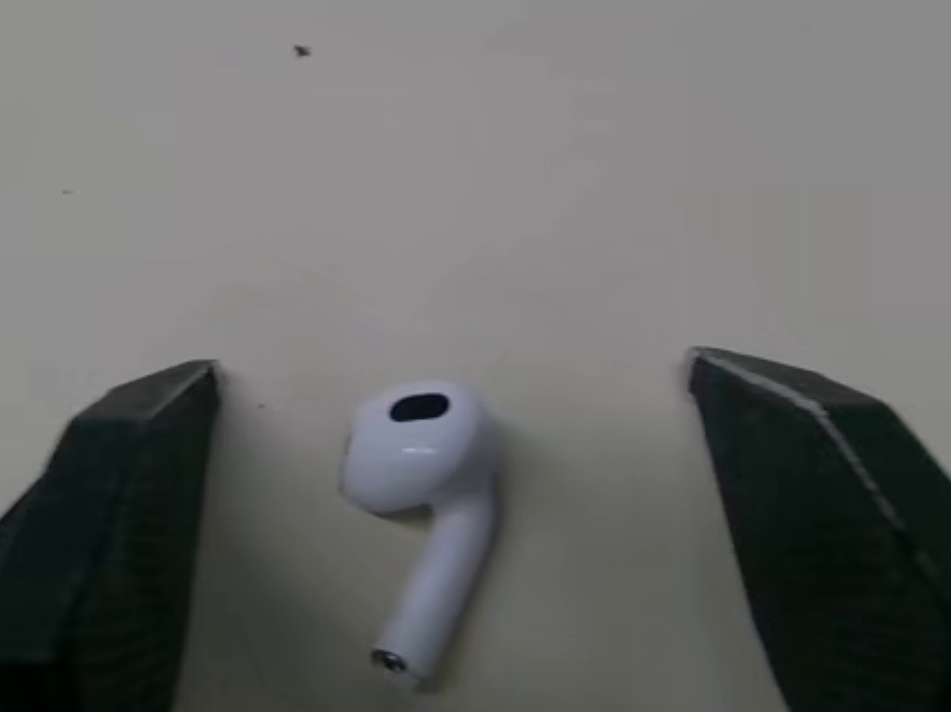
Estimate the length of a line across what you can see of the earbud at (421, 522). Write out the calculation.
Actual size ≈ 3.1 cm
Edge pixels: (421, 385), (421, 690)
Size in pixels = 690 - 385 = 305 px
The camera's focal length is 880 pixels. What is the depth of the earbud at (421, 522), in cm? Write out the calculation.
Distance from the camera = focal length · actual size / size in pixels = 880 · 3.1 / 305 = 8.9 cm
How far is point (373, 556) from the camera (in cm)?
9.2
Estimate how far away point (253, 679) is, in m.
0.087
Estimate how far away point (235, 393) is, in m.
0.101
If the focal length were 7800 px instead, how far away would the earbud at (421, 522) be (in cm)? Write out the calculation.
Distance from the camera = focal length · actual size / size in pixels = 7800 · 3.1 / 305 = 79.3 cm
